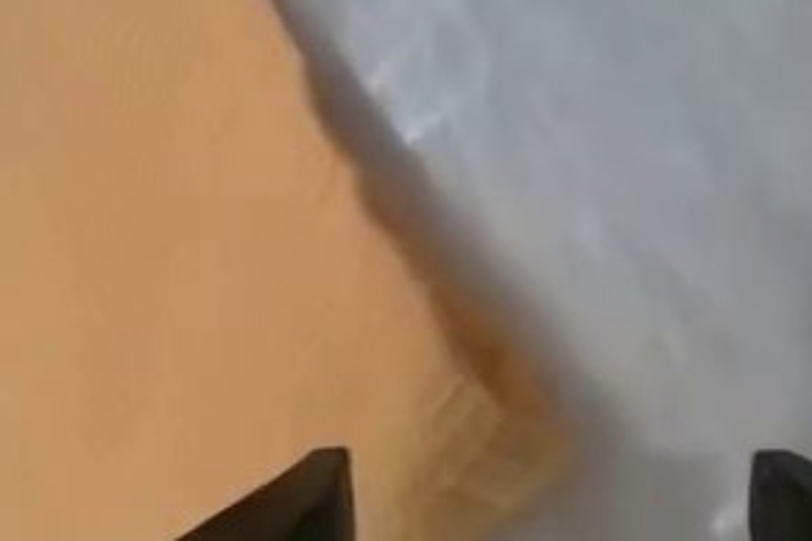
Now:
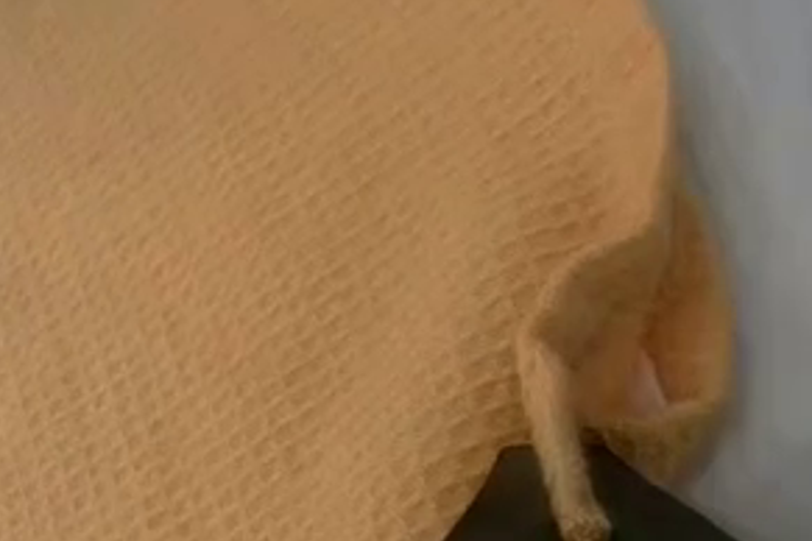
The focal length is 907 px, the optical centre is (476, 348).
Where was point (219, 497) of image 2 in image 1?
[106, 498]
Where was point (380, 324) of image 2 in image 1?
[202, 345]
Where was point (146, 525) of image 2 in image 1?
[57, 527]
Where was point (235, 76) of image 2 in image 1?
[66, 148]
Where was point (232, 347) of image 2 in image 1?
[97, 377]
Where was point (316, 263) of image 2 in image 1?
[149, 300]
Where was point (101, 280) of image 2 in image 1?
out of view
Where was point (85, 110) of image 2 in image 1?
out of view
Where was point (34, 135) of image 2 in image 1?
out of view
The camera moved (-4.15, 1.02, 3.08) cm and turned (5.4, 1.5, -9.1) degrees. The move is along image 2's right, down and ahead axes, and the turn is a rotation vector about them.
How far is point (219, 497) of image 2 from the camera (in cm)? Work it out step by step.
Match in image 1: (106, 498)
Lens distortion: small
With the camera's turn undone = (106, 498) rotated by (-5.4, -1.5, 9.1) degrees = (45, 525)
Shift in x = 45 - 219 = -174 px
Pixels from centre = 45 - 476 = -431 px
Depth = (focal length × move right - pixels from centre × move ahead) / shift = (907 × (-4.15) - (-431) × 3.08) / (-174) = (-3764.05 - (-1327.48)) / (-174) = -2436.57 / (-174) = 14.0 cm
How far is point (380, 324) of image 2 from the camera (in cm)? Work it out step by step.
Match in image 1: (202, 345)
Lens distortion: small
With the camera's turn undone = (202, 345) rotated by (-5.4, -1.5, 9.1) degrees = (173, 385)
Shift in x = 173 - 380 = -207 px
Pixels from centre = 173 - 476 = -303 px
Depth = (focal length × move right - pixels from centre × move ahead) / shift = (907 × (-4.15) - (-303) × 3.08) / (-207) = (-3764.05 - (-933.24)) / (-207) = -2830.81 / (-207) = 13.7 cm
